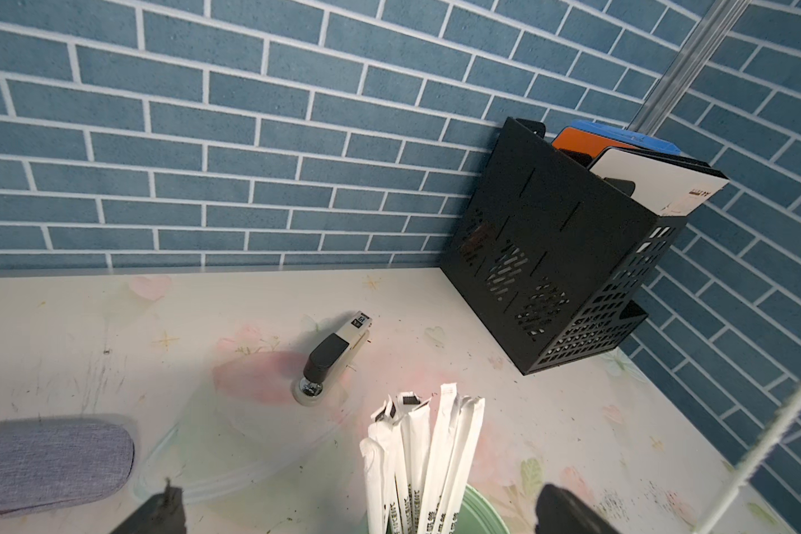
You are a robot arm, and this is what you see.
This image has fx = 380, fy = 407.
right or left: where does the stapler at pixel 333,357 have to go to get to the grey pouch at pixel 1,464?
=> Left
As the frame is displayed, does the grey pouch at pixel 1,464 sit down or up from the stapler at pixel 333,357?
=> Down
